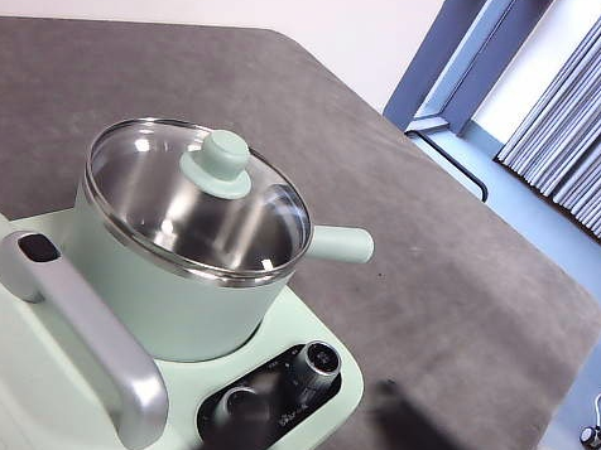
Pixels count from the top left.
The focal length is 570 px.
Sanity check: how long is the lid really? 155 mm
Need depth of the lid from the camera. 371 mm
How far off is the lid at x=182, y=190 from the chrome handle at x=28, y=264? 103 mm
